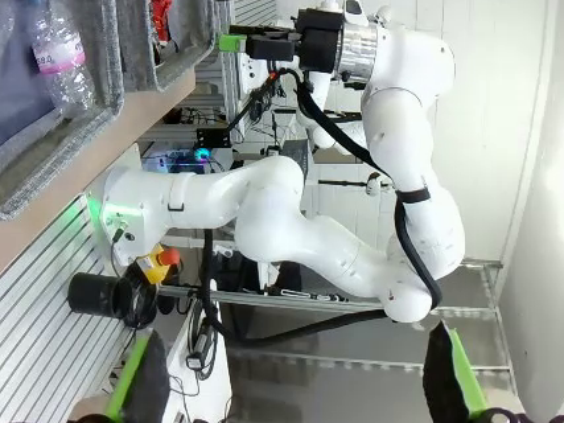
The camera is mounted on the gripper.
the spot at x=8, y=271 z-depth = 0.66 meters
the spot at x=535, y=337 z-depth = 2.90 meters
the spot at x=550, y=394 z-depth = 2.50 meters
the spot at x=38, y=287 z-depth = 0.74 meters
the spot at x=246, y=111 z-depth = 2.04 meters
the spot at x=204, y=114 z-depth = 2.28 meters
